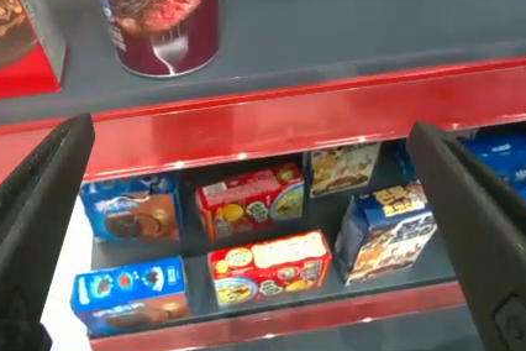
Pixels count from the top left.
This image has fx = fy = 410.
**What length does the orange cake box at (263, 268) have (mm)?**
133 mm

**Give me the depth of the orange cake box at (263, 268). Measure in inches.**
17.5 in

